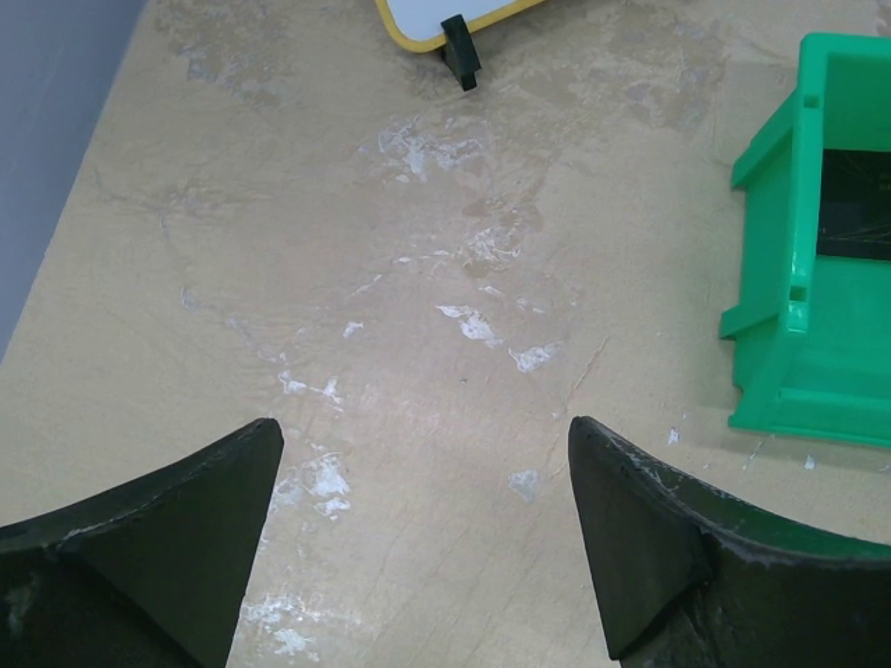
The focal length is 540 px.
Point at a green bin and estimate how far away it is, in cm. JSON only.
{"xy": [824, 313], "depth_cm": 29.6}
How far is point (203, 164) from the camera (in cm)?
35.4
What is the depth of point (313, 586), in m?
0.300
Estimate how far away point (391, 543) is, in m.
0.299
